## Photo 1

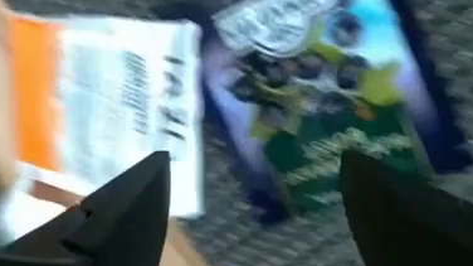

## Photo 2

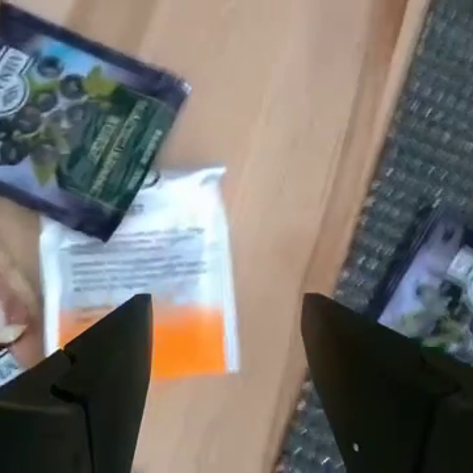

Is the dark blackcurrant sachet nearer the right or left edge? Left
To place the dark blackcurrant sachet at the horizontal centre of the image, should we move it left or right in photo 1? Left
